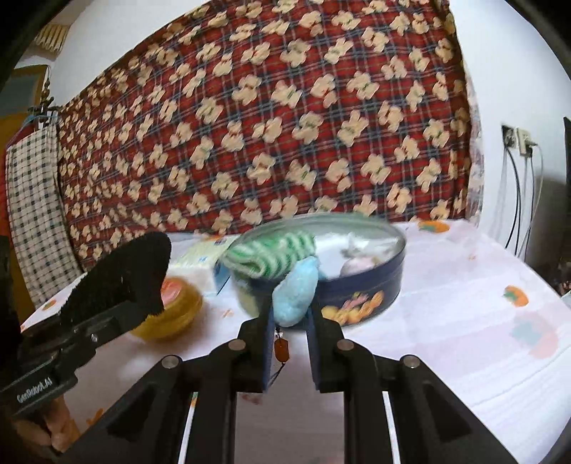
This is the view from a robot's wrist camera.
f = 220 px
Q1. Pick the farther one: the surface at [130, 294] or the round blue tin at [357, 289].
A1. The round blue tin at [357, 289].

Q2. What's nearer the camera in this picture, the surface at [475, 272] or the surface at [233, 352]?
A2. The surface at [233, 352].

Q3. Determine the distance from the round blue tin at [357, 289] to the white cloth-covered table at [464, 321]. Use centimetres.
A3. 14.8 cm.

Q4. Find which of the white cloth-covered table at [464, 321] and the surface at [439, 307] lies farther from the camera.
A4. The surface at [439, 307].

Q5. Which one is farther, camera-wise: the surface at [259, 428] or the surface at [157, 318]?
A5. The surface at [157, 318].

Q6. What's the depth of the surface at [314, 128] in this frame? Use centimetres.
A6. 45.0 cm.

